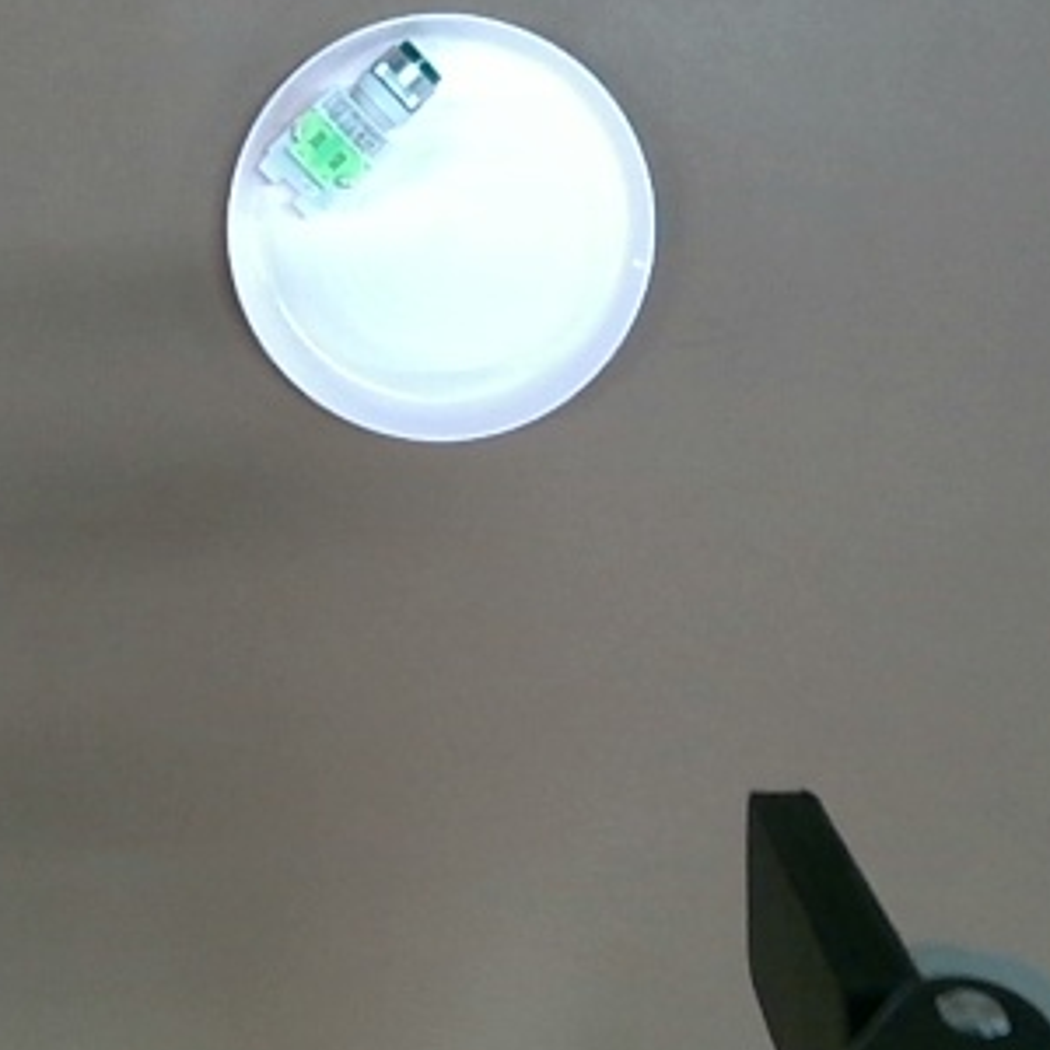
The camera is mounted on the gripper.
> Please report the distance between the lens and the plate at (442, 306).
Roughly 60.5 cm.
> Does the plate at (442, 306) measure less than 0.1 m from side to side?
No.
